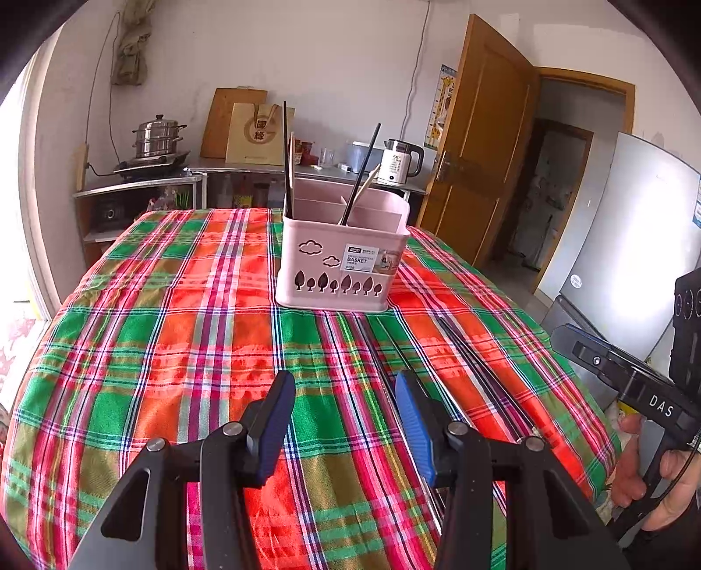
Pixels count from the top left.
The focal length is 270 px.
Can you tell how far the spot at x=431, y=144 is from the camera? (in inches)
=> 61.7 inches
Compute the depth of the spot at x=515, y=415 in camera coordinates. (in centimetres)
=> 24.2 centimetres
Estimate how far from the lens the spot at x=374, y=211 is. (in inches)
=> 12.5 inches
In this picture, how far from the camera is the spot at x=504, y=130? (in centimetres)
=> 120.6 centimetres
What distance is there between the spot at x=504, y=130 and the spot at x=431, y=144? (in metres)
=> 0.539 metres
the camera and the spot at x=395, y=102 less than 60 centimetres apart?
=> No
